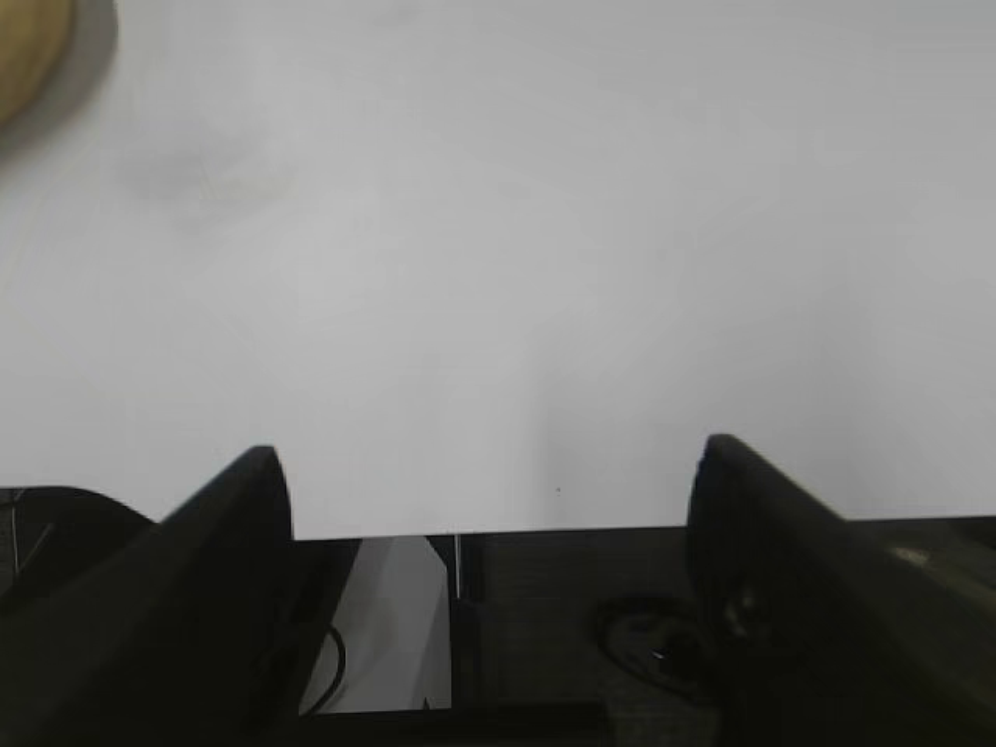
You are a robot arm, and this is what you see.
The orange mango seen at (24, 61) closer than 400 millimetres to the fingertips?
Answer:
Yep
